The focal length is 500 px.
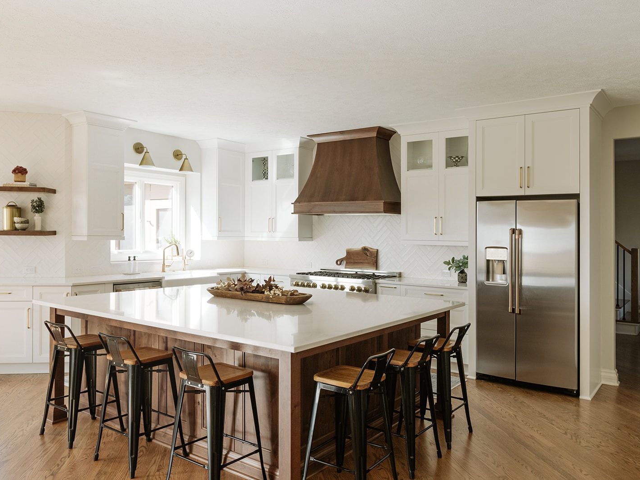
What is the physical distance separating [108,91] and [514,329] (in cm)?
417

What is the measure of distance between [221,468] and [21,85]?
3.56 meters

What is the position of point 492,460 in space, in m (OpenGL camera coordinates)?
(1.07, -1.36, -3.13)

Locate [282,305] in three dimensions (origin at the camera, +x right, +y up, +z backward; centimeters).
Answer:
(-26, -45, -346)

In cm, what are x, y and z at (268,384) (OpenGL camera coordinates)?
(-29, -82, -285)

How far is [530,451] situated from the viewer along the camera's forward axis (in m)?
3.25

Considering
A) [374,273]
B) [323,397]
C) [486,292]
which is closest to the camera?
[323,397]

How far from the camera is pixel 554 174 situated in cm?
447

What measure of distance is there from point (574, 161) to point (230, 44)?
120 inches

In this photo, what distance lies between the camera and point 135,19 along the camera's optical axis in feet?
9.44

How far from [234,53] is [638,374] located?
491 cm

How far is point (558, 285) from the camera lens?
4.42 metres

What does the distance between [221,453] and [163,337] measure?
1.07 m

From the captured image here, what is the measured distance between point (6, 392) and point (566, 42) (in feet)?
16.7

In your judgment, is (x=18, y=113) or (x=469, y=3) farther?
(x=18, y=113)

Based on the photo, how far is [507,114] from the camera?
15.3ft

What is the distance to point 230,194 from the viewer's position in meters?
6.78

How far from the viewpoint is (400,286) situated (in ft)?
17.6

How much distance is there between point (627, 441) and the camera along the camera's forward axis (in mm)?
3450

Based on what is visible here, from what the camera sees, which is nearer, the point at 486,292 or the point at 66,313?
the point at 66,313

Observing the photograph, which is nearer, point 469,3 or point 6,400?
point 469,3

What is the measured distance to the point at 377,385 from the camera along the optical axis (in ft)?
8.44

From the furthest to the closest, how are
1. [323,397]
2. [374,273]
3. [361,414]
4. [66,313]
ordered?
[374,273]
[66,313]
[323,397]
[361,414]
